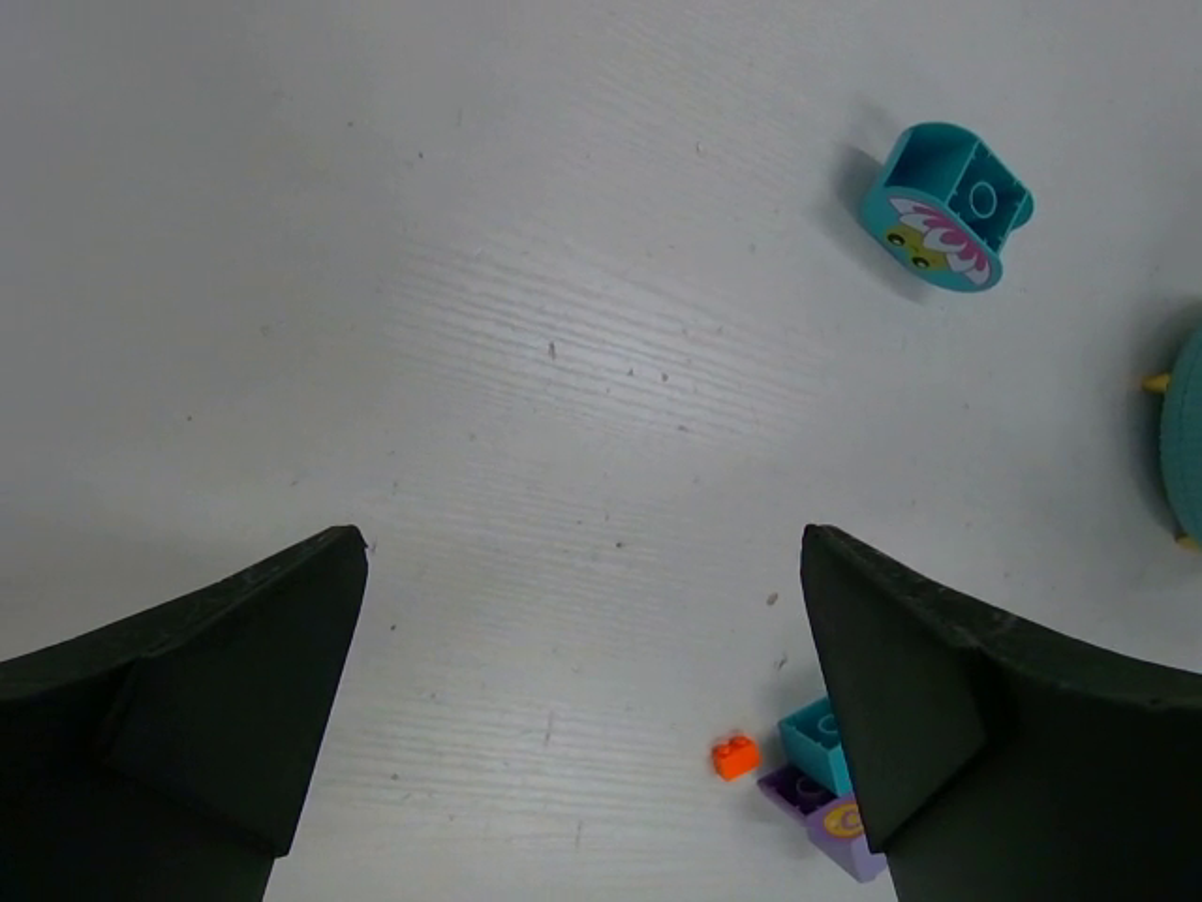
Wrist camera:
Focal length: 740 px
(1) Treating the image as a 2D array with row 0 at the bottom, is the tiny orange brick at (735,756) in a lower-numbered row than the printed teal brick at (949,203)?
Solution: yes
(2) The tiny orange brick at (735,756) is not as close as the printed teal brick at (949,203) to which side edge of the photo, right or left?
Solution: right
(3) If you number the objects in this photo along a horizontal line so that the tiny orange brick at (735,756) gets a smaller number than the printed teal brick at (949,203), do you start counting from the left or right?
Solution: left
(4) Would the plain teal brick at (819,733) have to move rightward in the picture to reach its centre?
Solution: no
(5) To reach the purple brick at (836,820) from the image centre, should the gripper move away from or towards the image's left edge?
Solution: away from
